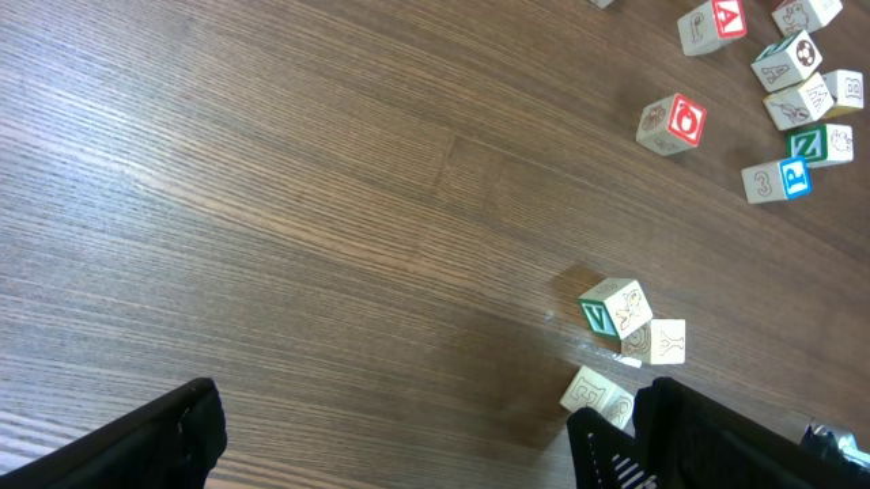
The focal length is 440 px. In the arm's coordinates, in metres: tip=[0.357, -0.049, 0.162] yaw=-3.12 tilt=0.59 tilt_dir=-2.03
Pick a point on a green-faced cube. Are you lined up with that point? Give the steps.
Green-faced cube: at (820, 143)
Going straight down, the gripper lands at: (345, 319)
Offset right in the picture ≈ 0.375 m
Offset up in the picture ≈ 0.136 m
Picture right, in the arm's axes = (cos(yaw), sin(yaw)) = (cos(-3.12), sin(-3.12)) = (-1.000, -0.022)
Picture up, in the arm's axes = (-sin(yaw), cos(yaw)) = (0.022, -1.000)
Move = offset right × picture right + offset up × picture up = 0.375 × (-1.000, -0.022) + 0.136 × (0.022, -1.000) = (-0.372, -0.144) m
Target = tip + move = (0.357, -0.049) + (-0.372, -0.144) = (-0.015, -0.193) m
Distance to move = √((-0.372)² + (-0.144)²) = 0.399 m
Lined up (within 0.02 m)? 0.399 ≥ 0.02, so no
